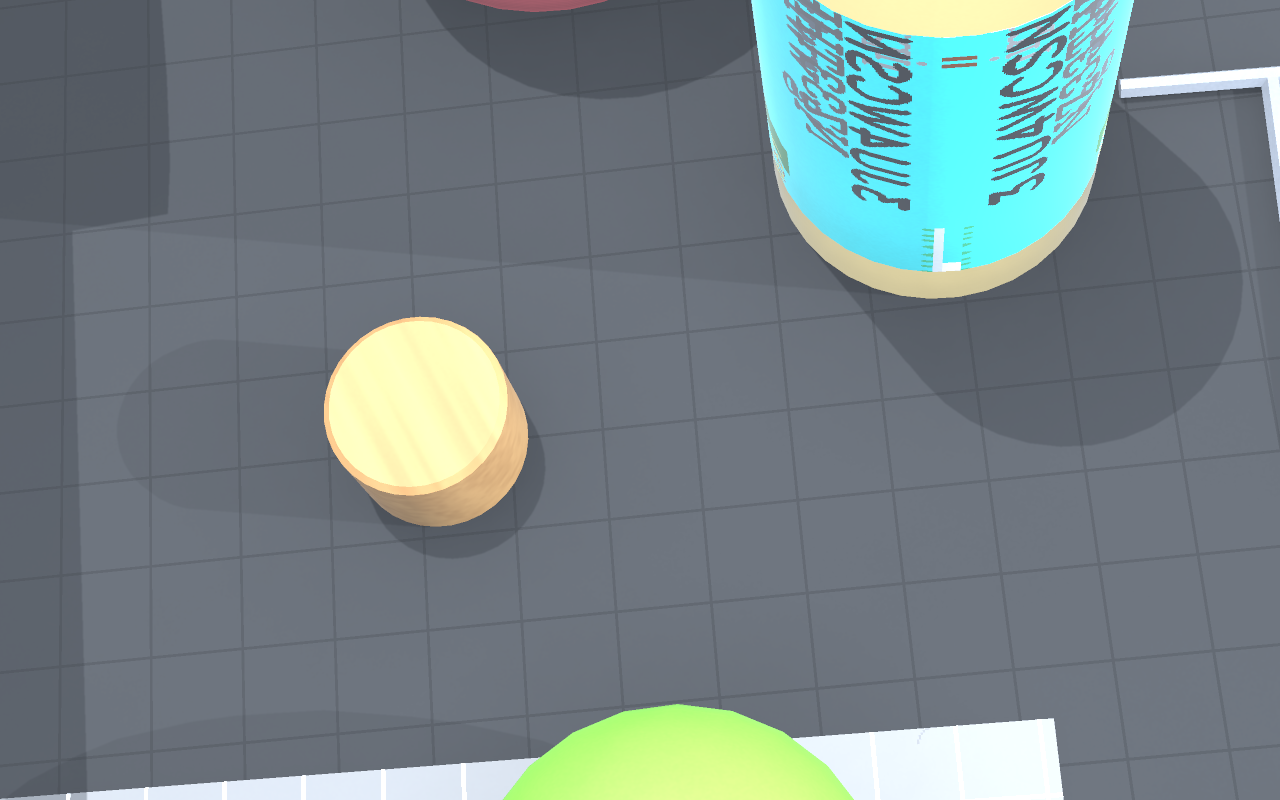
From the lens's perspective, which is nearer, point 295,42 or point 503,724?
point 503,724

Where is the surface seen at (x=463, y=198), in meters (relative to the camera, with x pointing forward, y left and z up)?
(0.442, 0.036, 0.042)

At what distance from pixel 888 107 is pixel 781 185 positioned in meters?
0.082

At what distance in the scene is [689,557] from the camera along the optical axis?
16.30 inches

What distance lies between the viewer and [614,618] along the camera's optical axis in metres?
0.412

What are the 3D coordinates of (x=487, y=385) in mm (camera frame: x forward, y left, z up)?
(401, 29, 3)

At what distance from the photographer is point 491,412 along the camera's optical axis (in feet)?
1.311

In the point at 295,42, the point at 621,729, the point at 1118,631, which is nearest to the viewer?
the point at 621,729

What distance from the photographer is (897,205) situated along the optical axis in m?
0.382

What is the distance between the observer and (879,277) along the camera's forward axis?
16.52 inches

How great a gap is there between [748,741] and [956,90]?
0.110 meters

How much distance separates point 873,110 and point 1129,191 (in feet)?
0.326

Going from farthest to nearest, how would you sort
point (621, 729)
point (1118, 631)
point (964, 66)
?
point (1118, 631) → point (621, 729) → point (964, 66)

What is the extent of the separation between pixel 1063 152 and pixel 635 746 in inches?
5.03

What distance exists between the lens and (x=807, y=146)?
1.249 ft

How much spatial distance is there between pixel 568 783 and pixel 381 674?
80mm

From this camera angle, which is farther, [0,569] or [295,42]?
[295,42]

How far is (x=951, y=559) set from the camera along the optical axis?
1.339ft

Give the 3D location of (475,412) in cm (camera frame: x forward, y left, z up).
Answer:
(40.0, 3.1, -0.2)

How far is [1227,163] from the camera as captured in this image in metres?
0.426

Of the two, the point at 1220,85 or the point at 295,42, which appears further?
the point at 295,42

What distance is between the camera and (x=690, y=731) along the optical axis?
1.145 feet

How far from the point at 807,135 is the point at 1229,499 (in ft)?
0.358
